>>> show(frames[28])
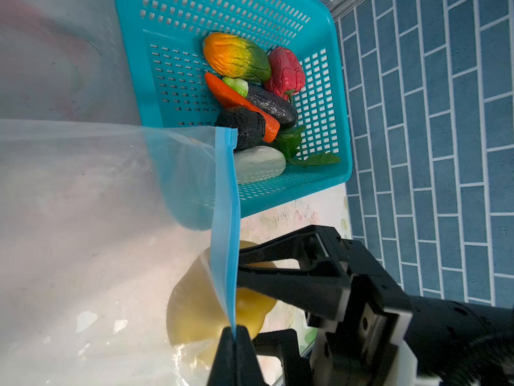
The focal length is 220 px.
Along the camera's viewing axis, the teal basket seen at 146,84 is 17cm out.
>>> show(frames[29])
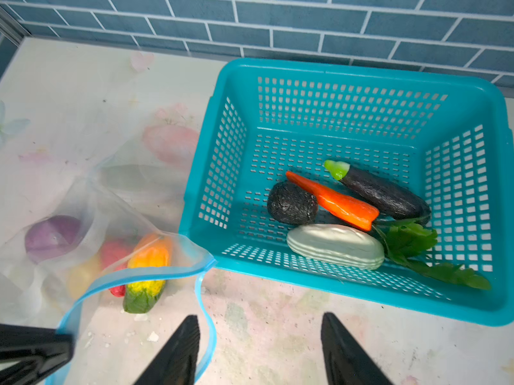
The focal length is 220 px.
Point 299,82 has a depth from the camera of 31cm.
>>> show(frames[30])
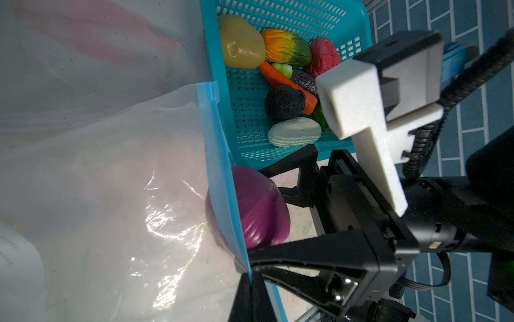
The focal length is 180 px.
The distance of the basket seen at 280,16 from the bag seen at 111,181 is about 36cm.
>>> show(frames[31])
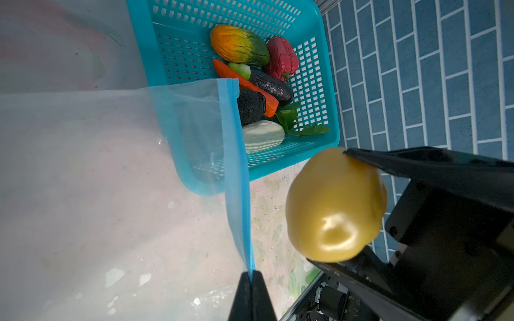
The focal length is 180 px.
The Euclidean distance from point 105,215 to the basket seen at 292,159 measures 26cm.
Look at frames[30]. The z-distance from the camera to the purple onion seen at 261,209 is 12cm.
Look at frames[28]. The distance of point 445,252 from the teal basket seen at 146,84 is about 73cm.
